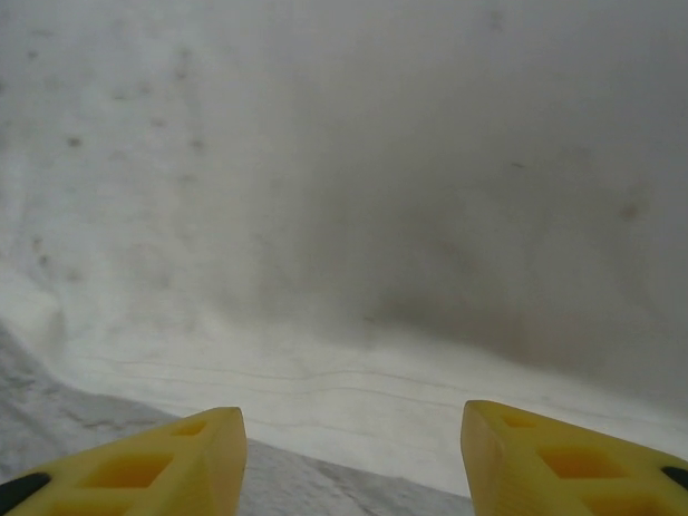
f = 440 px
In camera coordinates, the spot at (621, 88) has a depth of 9 centimeters.
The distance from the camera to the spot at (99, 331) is 16 centimeters.
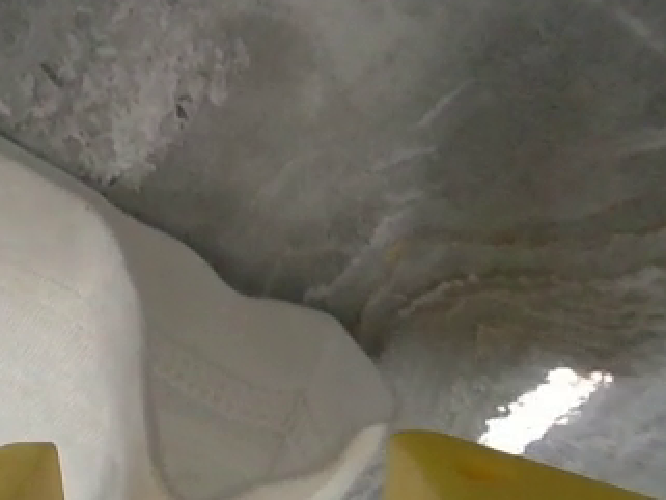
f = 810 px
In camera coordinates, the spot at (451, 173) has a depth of 9 centimeters.
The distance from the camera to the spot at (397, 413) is 11 centimeters.
